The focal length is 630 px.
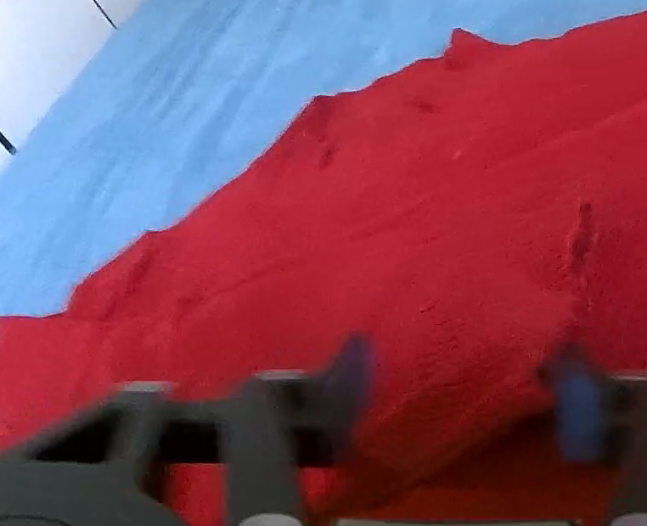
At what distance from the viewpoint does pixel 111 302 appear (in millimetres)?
333

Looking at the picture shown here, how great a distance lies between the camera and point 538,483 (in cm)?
12.4

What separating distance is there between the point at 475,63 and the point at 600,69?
7.4 cm

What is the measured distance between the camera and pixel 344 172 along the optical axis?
0.269m

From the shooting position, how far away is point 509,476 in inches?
5.07

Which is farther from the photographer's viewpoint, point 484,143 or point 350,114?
point 350,114

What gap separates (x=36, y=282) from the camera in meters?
0.459

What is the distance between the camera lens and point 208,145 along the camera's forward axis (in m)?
0.421

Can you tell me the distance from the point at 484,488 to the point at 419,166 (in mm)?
138

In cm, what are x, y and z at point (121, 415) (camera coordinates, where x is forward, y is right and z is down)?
(8.9, -3.1, 2.3)

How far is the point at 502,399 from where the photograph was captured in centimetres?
12.4

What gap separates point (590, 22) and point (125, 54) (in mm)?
793

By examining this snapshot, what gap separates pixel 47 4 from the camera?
1225 mm

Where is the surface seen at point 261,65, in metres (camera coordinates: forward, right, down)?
(0.471, -0.051, -0.150)

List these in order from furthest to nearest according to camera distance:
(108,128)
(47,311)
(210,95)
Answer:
(108,128)
(210,95)
(47,311)

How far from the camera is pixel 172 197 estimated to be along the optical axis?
398 mm

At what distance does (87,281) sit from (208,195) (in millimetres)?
100

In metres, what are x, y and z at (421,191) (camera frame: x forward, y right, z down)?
(0.223, 0.035, -0.026)

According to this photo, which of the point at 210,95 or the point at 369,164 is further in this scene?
the point at 210,95

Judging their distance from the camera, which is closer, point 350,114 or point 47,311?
point 350,114

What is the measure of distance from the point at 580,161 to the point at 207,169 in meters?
0.264

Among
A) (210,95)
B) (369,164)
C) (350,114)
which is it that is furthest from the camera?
(210,95)

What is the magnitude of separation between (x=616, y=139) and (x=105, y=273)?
29.4 centimetres
